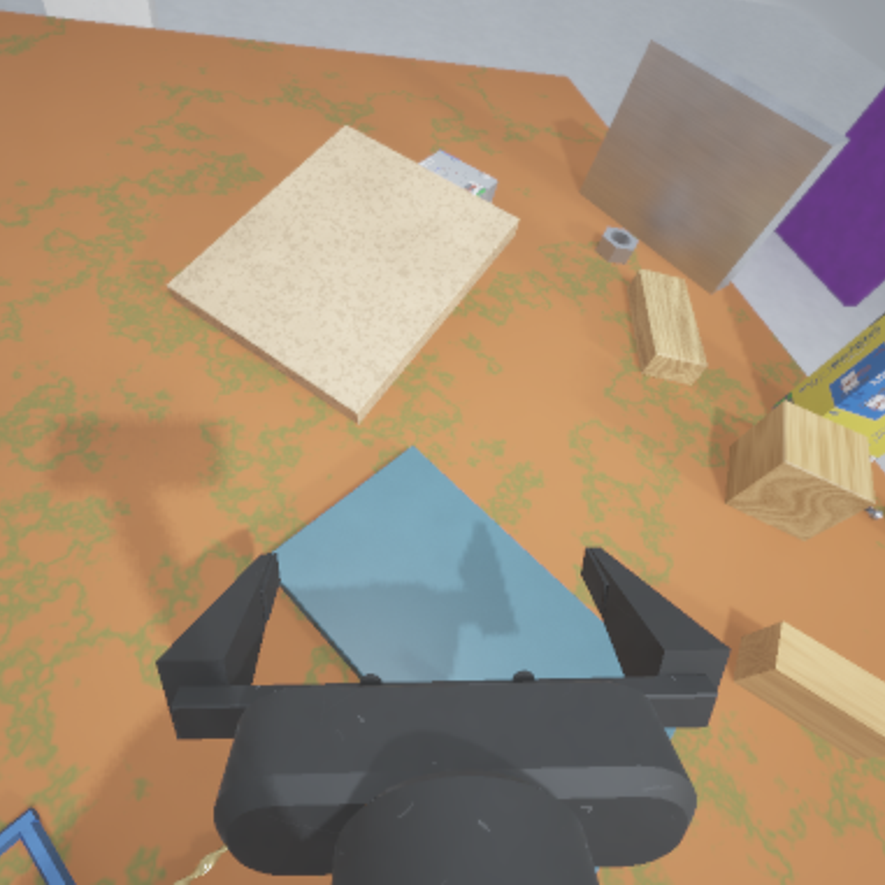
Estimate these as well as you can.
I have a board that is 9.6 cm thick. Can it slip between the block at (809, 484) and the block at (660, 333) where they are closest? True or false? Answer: false
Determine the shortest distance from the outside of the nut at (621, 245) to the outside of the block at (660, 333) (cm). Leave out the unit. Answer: 3.1
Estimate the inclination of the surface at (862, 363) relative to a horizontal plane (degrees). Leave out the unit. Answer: 90
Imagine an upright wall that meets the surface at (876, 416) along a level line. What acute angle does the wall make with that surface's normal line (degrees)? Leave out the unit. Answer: 90
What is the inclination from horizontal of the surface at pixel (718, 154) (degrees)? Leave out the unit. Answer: 90
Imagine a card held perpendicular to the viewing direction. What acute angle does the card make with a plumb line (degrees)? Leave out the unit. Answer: 53
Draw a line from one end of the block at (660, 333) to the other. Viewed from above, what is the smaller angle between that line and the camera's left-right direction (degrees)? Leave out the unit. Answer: 84
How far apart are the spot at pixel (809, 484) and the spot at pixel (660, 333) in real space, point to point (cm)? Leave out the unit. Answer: 12.4
